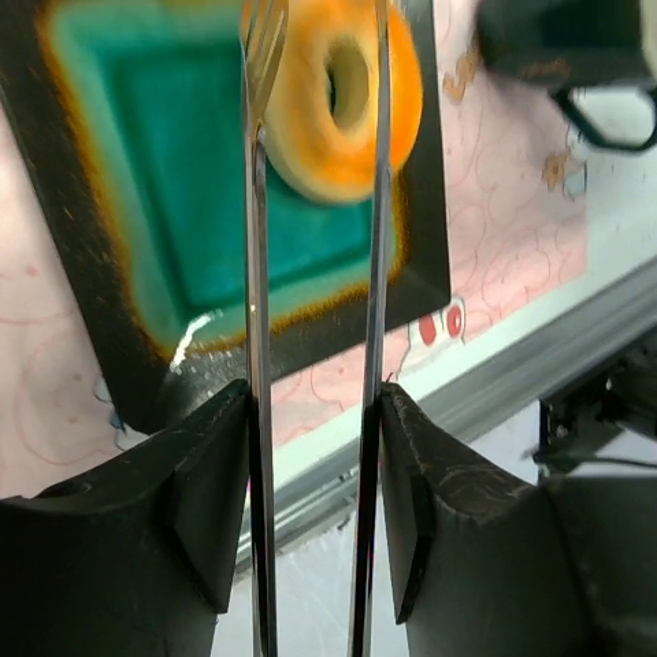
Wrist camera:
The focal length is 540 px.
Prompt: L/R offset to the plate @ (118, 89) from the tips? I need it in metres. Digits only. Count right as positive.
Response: -0.085

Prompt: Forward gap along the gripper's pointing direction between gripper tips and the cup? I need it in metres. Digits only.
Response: 0.211

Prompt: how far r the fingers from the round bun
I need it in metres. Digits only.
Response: 0.135

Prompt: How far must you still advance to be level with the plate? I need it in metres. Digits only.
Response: 0.135

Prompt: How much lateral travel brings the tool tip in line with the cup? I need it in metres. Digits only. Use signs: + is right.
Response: 0.124

